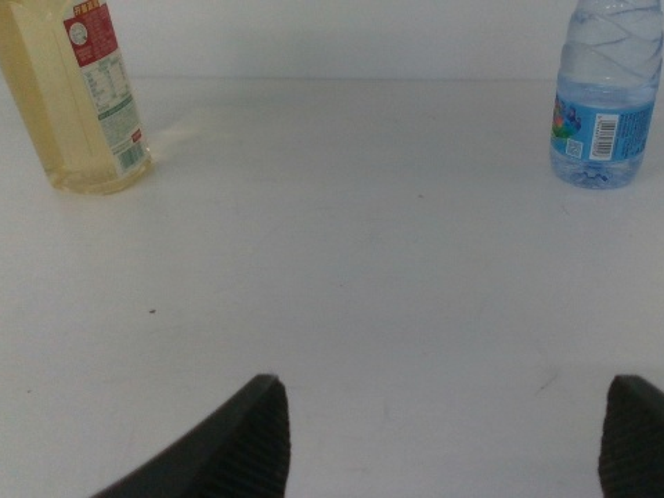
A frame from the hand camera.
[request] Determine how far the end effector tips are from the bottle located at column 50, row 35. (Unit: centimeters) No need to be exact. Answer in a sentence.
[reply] Distance from the claw tips to the bottle located at column 50, row 35 is estimated at 38 cm.
